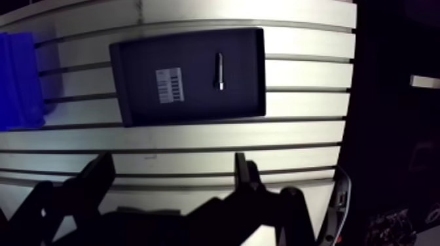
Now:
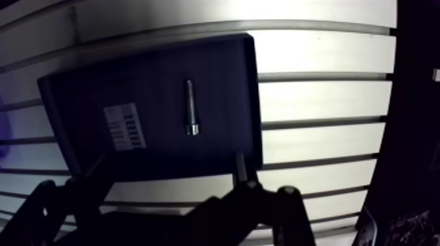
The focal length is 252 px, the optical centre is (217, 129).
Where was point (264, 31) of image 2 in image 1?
[268, 27]
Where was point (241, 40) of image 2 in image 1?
[254, 31]
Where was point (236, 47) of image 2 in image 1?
[251, 35]
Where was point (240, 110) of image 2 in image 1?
[251, 76]
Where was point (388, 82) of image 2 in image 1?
[351, 64]
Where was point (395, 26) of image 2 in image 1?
[355, 27]
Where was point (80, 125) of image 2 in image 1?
[134, 83]
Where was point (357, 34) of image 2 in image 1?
[328, 31]
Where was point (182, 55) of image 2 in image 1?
[217, 38]
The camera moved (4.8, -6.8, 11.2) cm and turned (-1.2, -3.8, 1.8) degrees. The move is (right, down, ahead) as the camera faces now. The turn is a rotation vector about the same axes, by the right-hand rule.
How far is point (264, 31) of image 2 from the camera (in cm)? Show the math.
In image 1: (268, 27)
Lens distortion: too large to triangulate
Depth ≈ 21.0 cm
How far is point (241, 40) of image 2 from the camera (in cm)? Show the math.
In image 1: (254, 31)
Lens distortion: too large to triangulate
Depth ≈ 20.7 cm
